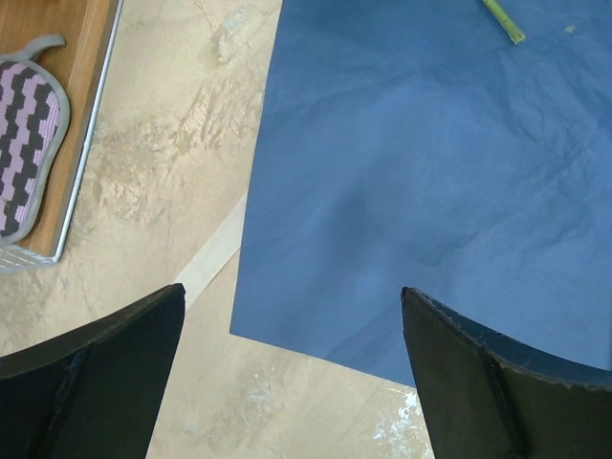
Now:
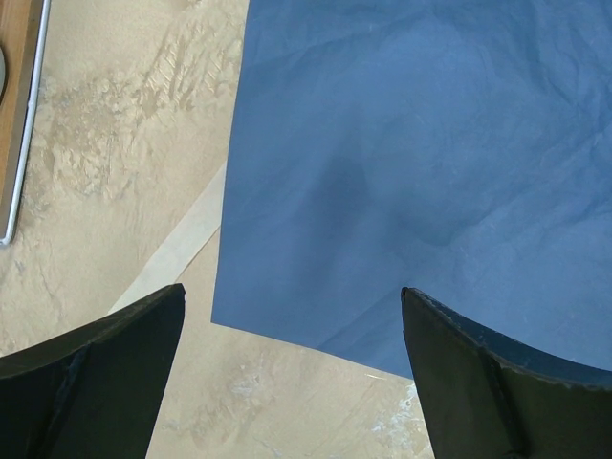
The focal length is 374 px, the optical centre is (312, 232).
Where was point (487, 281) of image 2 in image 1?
[474, 297]
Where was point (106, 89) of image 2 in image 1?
[149, 131]
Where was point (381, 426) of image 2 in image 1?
[381, 434]
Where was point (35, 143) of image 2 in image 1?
[87, 176]
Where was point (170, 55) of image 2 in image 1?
[203, 105]
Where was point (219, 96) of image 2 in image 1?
[242, 137]
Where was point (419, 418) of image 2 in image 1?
[417, 425]
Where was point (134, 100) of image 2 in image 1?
[171, 141]
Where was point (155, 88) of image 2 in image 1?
[189, 131]
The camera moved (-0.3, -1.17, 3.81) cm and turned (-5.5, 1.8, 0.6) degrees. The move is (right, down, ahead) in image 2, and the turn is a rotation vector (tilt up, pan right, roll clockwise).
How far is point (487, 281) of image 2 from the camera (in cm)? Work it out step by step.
Same point in image 1: (474, 297)
Lens distortion: small
With the camera's turn undone = (474, 297) rotated by (5.5, -1.8, -0.6) degrees = (459, 258)
Shift in x = 459 − 487 = -28 px
Pixels from centre = 459 − 312 = 147 px
Depth = (focal length × move right − pixels from centre × move ahead) / shift = (374 × (-0.3) − 147 × 3.81) / (-28) = (-112.2 − 560.07) / (-28) = -672.27 / (-28) = 24.0 cm
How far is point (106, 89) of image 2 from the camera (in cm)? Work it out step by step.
Same point in image 1: (149, 131)
Lens distortion: small
With the camera's turn undone = (149, 131) rotated by (5.5, -1.8, -0.6) degrees = (128, 91)
Shift in x = 128 − 106 = 22 px
Pixels from centre = 128 − 312 = -184 px
Depth = (focal length × move right − pixels from centre × move ahead) / shift = (374 × (-0.3) − (-184) × 3.81) / 22 = (-112.2 − (-701.04)) / 22 = 588.84 / 22 = 26.8 cm
